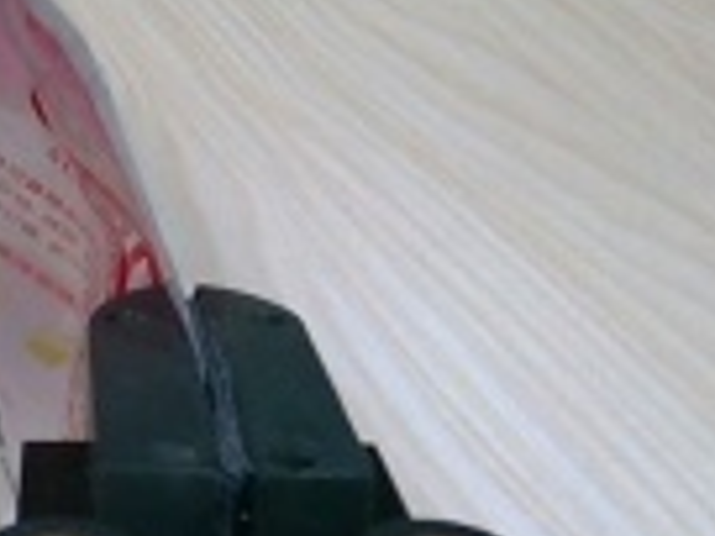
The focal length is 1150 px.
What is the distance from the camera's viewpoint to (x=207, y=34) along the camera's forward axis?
1.338ft

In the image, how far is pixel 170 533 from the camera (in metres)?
0.08

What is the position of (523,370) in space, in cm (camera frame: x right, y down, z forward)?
(4.3, 2.9, 33.4)

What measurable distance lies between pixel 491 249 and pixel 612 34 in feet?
0.34

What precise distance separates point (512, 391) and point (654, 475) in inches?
1.61

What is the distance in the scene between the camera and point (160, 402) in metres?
0.09

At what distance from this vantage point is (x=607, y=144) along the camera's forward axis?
1.269ft

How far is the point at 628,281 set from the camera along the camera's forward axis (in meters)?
0.35

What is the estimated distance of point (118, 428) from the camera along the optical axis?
0.271 feet

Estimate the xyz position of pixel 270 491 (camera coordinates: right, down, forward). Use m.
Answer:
(-0.006, 0.015, 0.079)

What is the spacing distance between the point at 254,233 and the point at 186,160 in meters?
0.04

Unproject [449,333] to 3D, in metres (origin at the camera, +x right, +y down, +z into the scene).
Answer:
(0.024, 0.019, 0.339)

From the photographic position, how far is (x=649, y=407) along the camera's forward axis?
1.085 ft

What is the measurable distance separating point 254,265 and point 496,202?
0.252 feet

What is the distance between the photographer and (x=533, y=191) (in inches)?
14.69

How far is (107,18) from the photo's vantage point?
0.41 metres

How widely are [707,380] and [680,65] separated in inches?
4.79

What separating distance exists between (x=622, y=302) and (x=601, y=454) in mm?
50
